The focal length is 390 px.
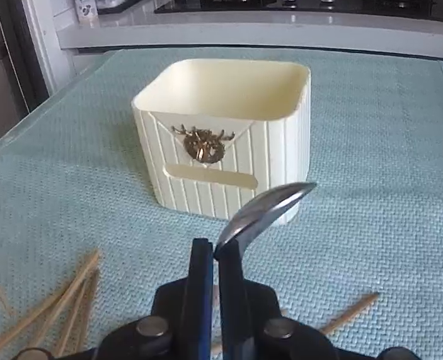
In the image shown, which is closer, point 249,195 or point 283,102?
point 249,195

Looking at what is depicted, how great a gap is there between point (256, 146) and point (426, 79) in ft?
1.492

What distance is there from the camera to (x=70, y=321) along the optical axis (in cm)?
32.1

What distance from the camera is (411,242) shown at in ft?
1.159

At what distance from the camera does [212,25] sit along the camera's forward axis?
30.40 inches

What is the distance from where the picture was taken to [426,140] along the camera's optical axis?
476mm

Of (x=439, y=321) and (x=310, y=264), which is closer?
(x=439, y=321)

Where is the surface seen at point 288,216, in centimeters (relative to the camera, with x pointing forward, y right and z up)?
(39.6, 6.9, -3.8)

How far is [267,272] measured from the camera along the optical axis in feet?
1.149

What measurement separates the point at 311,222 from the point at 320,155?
117 mm

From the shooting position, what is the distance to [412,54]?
66.6 centimetres

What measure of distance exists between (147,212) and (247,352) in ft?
1.201

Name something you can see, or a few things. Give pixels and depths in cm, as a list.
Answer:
- hob (313,0): 82.9 cm
- teal mat (395,214): 37.7 cm
- metal spoon (266,207): 13.7 cm
- cream ribbed utensil holder (228,139): 33.7 cm

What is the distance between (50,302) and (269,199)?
0.969ft

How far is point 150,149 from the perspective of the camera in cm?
38.1

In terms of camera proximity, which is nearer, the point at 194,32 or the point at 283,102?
the point at 283,102

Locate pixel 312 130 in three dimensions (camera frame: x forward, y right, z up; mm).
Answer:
(522, 125, 67)

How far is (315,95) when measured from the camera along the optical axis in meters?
0.601
